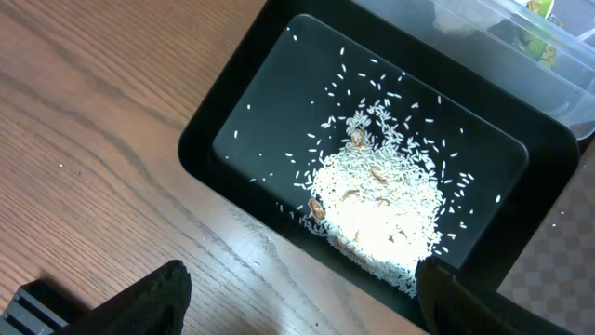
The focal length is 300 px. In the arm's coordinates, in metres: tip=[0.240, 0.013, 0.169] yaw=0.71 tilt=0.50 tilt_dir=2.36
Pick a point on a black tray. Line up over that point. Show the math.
Black tray: at (517, 150)
Where the gripper would land: (307, 213)
Error right in the image ≈ 0.185 m
Error up in the image ≈ 0.059 m
Image right, in the arm's axes = (cos(yaw), sin(yaw)) = (cos(0.71), sin(0.71)) = (0.758, 0.652)
Image up, in the arm's axes = (-sin(yaw), cos(yaw)) = (-0.652, 0.758)
Move = error right × image right + error up × image up = 0.185 × (0.758, 0.652) + 0.059 × (-0.652, 0.758) = (0.102, 0.165) m
Target = tip + move = (0.240, 0.013) + (0.102, 0.165) = (0.342, 0.178) m
Length of the move = √(0.102² + 0.165²) = 0.194 m
Lined up to begin with (within 0.02 m)? 0.194 ≥ 0.02, so no
